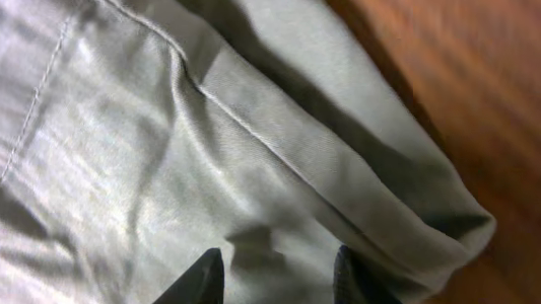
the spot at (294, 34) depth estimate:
94 millimetres
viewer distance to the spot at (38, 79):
127 millimetres
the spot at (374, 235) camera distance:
88 millimetres
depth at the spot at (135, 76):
112 millimetres
